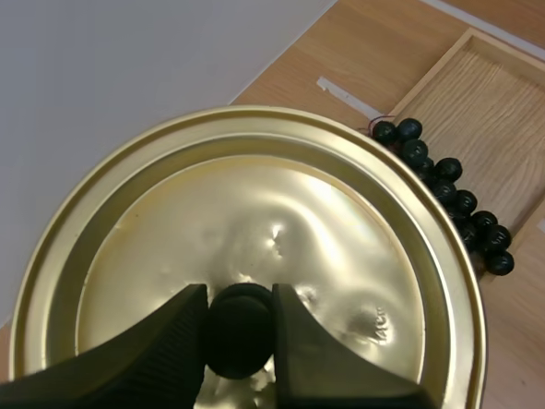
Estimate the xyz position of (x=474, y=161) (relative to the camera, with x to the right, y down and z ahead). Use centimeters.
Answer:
(19.0, -4.1, 33.3)

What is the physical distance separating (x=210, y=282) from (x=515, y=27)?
17.35 inches

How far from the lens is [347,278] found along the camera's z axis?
0.446ft

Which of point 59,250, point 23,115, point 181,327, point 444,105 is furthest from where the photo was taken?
point 444,105

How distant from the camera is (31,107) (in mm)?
240

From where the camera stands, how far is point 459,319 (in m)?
0.124

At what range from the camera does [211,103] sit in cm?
38.1

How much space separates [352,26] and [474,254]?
0.953ft

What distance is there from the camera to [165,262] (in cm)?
14.3

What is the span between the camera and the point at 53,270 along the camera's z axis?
0.135 m

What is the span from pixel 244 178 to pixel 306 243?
36 millimetres

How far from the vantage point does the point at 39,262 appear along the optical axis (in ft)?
0.443

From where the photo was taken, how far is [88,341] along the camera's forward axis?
5.47 inches

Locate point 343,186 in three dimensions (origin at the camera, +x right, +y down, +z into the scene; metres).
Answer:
(0.028, -0.007, 0.143)

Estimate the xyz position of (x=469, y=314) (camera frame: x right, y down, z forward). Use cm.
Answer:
(6.9, 3.9, 12.4)

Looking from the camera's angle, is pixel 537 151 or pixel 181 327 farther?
pixel 537 151

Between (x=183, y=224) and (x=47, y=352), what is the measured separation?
0.219 ft

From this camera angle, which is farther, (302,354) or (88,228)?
(88,228)

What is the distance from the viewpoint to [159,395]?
0.265ft

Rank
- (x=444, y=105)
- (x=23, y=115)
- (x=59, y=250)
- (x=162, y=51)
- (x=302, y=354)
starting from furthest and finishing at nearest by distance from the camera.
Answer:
(x=444, y=105), (x=162, y=51), (x=23, y=115), (x=59, y=250), (x=302, y=354)

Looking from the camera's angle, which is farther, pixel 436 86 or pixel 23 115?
pixel 436 86

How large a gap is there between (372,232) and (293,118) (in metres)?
0.054

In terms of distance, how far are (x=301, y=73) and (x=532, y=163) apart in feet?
0.816
